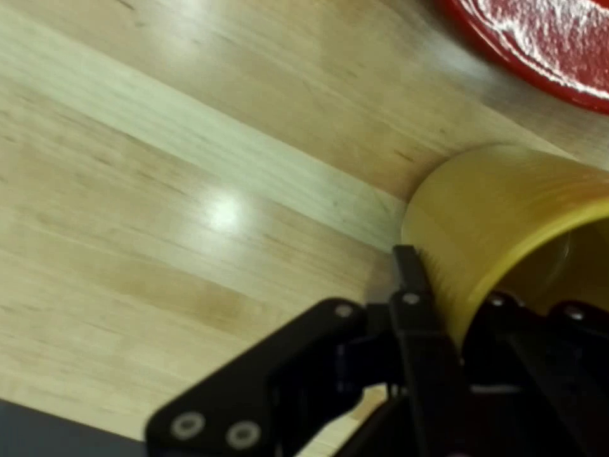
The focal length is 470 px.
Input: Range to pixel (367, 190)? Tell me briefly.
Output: It's roughly 20.9cm from the lens.
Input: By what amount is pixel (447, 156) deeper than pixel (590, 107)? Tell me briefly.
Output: It's 2.8cm deeper.
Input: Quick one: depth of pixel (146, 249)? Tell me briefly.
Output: The camera is 22.7cm from pixel (146, 249).
